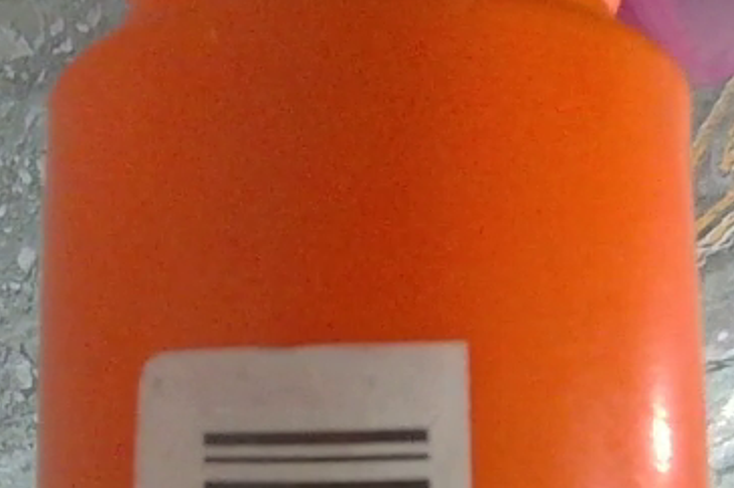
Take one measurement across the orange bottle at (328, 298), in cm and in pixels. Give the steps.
Actual span ≈ 5.6 cm
Edges: (43, 298), (698, 298)
Apparent span = 698 - 43 = 655 px
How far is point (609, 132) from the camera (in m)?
0.06
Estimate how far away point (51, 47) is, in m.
0.12
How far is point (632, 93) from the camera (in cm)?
6.3
